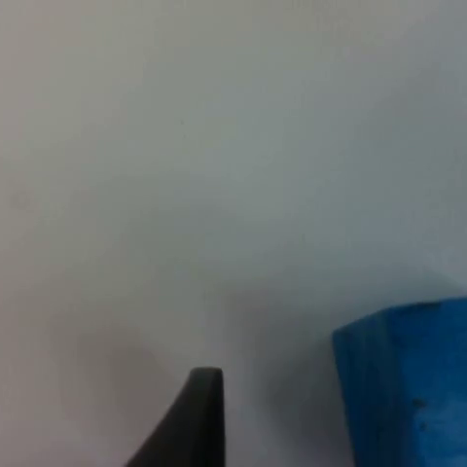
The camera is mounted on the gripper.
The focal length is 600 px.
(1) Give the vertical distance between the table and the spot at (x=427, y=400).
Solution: Its height is 5.2 cm.
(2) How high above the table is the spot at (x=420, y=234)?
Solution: It's 0.0 cm up.
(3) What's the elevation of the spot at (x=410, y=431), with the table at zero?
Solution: Its height is 5.1 cm.
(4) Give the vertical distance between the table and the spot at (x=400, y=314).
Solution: Its height is 5.2 cm.
